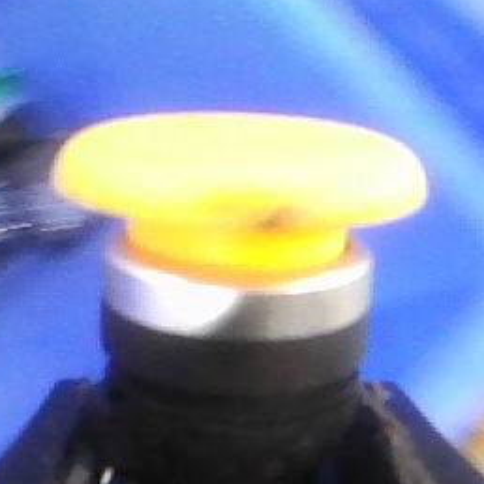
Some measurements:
1. Give me the range from the camera to the yellow button at column 248, row 194. No need to be exact.
3 inches.
